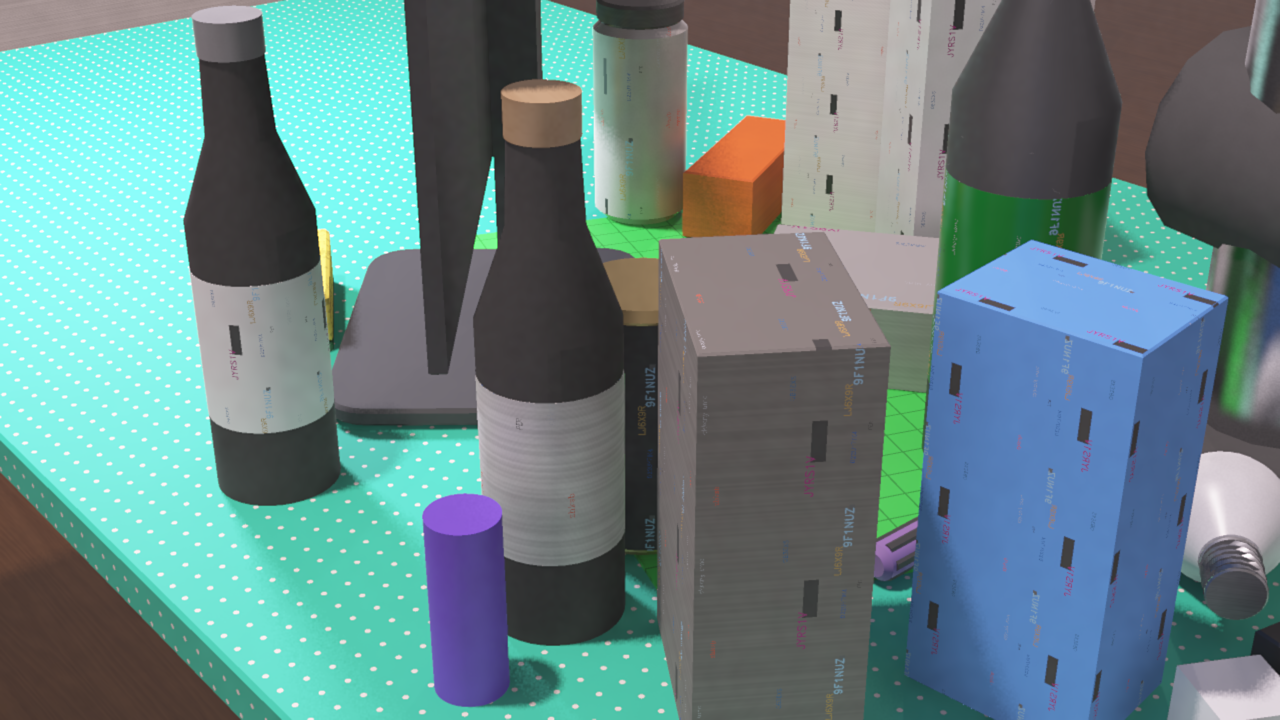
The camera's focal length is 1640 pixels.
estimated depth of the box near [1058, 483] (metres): 0.584
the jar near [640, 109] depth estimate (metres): 1.065
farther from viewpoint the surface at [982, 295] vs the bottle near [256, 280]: bottle near [256, 280]
